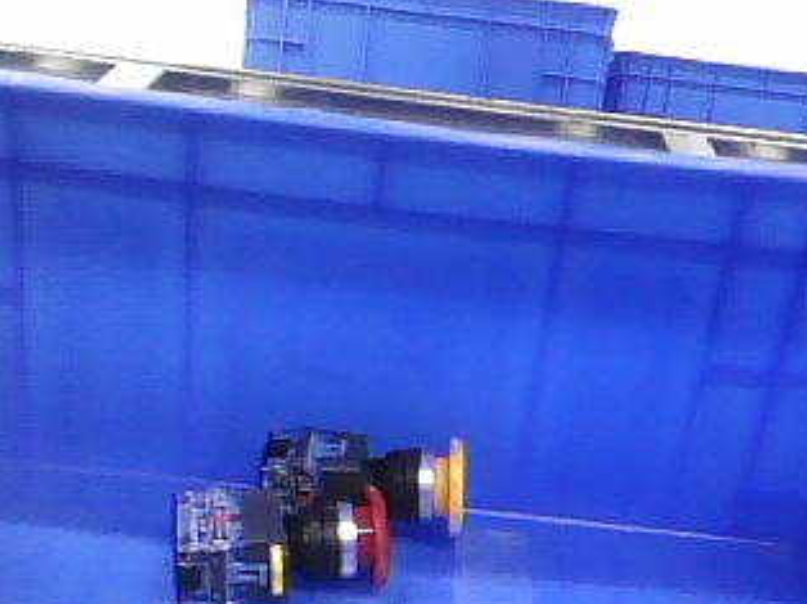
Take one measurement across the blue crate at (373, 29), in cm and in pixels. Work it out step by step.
Real span ≈ 42.4 cm
Opposite edges: (247, 15), (607, 59)
Apparent span = √((607 − 247)² + (59 − 15)²) = 363 px
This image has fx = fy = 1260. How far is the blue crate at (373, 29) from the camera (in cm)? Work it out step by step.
Distance = focal length × real span ÷ apparent span = 1260 × 42.4 ÷ 363 = 147.2 cm
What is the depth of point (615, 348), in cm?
49.4
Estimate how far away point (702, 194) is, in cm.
46.6
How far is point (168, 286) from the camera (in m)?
0.487
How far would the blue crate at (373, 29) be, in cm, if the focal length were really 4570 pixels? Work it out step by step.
Distance = focal length × real span ÷ apparent span = 4570 × 42.4 ÷ 363 = 533.8 cm
